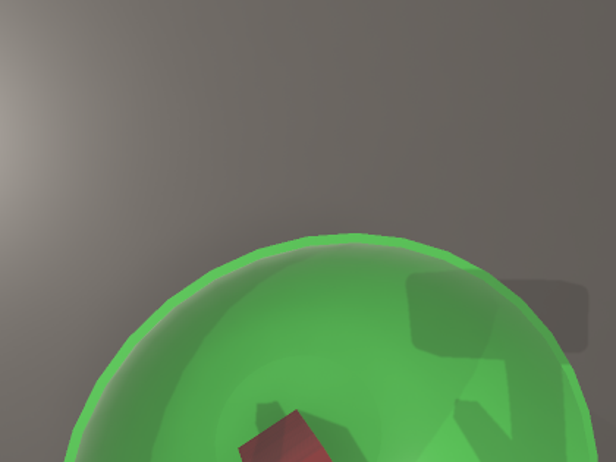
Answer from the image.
A string stretched from the point at (110, 349) to the bowl at (382, 402) would measure twelve centimetres.
A string stretched from the point at (509, 286) to the point at (60, 189) would measure twenty centimetres.
A string stretched from the point at (6, 446) to the point at (35, 69) would measure fifteen centimetres.
